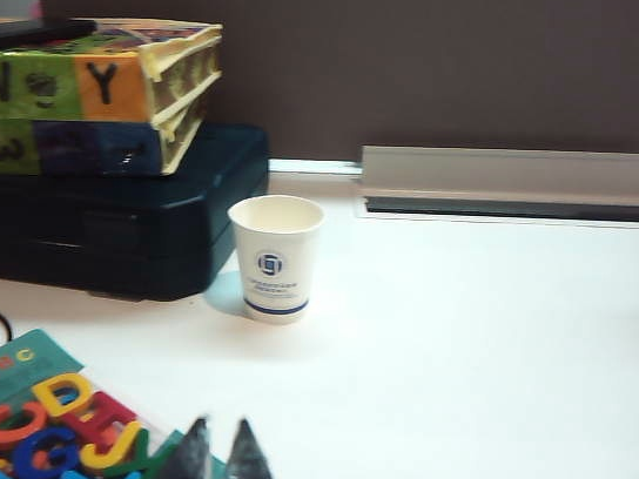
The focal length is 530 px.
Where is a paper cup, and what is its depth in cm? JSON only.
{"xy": [267, 234], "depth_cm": 37.8}
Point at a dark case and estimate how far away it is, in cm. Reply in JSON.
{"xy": [152, 237], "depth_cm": 42.2}
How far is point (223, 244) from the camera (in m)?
0.482
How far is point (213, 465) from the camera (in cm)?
26.4
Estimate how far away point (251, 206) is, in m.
0.430
